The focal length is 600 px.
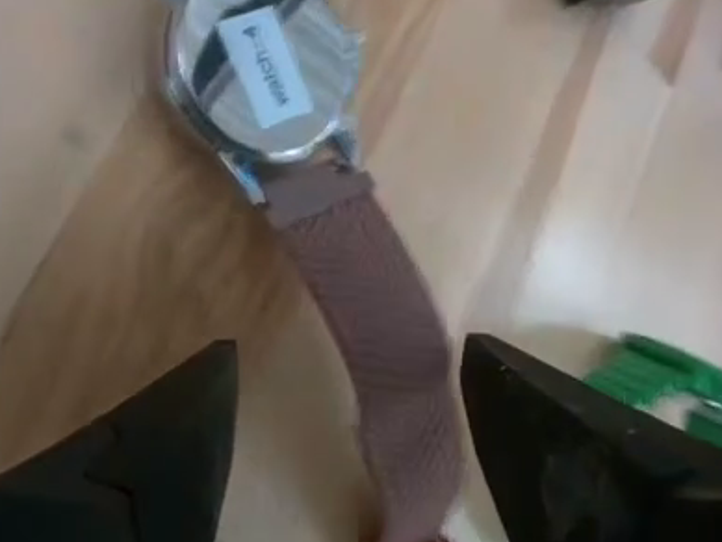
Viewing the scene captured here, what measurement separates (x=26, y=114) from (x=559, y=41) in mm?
134

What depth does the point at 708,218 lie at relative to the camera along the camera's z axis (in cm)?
21.2

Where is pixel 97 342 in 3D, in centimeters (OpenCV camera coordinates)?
(-4.4, 1.2, 9.7)

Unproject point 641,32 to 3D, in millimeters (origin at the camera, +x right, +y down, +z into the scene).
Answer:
(83, -71, 186)

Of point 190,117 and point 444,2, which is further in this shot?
point 444,2

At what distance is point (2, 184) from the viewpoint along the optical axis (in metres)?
0.088

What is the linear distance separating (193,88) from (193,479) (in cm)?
6.0

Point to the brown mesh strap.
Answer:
[377, 346]

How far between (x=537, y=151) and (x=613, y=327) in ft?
0.195

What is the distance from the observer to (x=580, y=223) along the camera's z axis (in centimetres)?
17.2

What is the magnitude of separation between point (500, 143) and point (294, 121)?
6.7cm

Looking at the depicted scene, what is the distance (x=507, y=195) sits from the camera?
0.155 metres

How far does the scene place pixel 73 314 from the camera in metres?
0.095

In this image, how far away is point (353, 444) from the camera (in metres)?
0.130

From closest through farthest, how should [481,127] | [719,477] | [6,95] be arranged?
[719,477]
[6,95]
[481,127]

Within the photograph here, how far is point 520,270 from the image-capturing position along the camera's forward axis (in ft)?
0.521

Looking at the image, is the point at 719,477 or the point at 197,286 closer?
the point at 719,477

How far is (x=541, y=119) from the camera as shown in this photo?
0.528 feet
